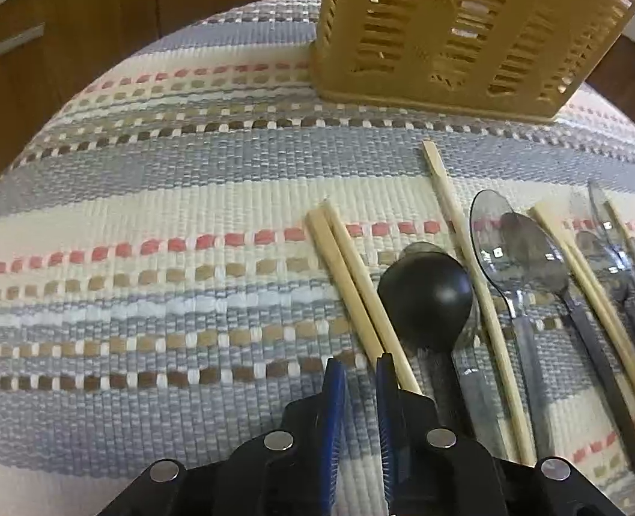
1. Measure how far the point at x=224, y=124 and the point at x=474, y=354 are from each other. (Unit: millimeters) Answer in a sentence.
The actual distance between the point at x=224, y=124 and the point at x=474, y=354 is close to 167 mm.
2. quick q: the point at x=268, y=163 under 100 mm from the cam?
no
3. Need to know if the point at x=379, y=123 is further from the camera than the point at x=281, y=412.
yes
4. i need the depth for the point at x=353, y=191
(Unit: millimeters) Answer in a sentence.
In camera coordinates, the point at x=353, y=191 has a depth of 173 mm.
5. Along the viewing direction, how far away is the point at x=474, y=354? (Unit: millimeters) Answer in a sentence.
Judging by eye, the point at x=474, y=354 is 143 mm from the camera.
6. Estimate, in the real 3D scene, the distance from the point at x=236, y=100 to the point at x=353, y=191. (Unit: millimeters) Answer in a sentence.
Measured in 3D, the distance from the point at x=236, y=100 to the point at x=353, y=191 is 89 mm.
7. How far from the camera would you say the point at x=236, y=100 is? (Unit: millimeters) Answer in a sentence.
The z-distance from the camera to the point at x=236, y=100 is 194 mm.
